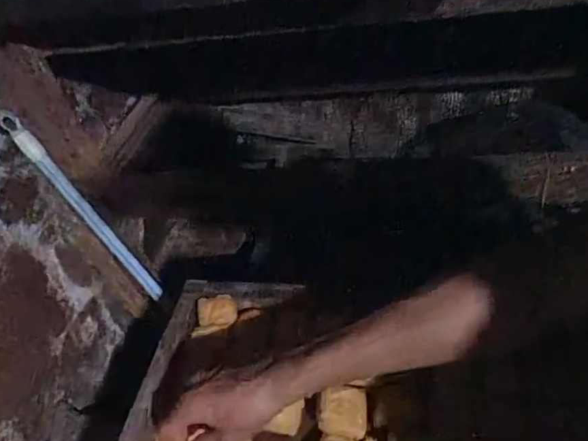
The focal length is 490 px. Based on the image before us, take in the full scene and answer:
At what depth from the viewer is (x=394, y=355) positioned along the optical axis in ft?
1.419

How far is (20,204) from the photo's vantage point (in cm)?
80.1

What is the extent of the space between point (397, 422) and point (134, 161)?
67.1 cm

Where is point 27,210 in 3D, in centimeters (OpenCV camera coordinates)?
(-42.8, -1.7, 82.0)

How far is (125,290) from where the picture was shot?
39.26 inches

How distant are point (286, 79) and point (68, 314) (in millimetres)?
701

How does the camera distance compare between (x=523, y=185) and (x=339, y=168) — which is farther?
(x=339, y=168)

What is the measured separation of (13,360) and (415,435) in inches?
23.75

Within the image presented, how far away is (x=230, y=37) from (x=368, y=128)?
695mm

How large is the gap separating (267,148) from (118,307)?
0.591 meters

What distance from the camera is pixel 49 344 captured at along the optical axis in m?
0.857

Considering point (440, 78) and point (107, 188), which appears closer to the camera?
point (107, 188)

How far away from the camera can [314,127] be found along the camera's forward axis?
1.305m

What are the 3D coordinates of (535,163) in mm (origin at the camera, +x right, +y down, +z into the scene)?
(394, -93, 786)

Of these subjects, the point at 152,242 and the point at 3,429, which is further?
the point at 152,242

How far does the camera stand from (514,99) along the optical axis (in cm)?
120.3

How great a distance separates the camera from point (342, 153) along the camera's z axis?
1.355 metres

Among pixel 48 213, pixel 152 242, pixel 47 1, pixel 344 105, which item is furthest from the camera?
pixel 344 105

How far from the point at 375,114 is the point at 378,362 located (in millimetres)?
947

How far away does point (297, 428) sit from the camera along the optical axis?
55.4 cm

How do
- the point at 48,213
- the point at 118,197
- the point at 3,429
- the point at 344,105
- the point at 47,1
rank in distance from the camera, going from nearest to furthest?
the point at 47,1
the point at 3,429
the point at 48,213
the point at 118,197
the point at 344,105

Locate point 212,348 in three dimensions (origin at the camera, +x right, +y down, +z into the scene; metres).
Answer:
(-0.099, 0.157, 0.621)

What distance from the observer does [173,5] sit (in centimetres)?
58.7
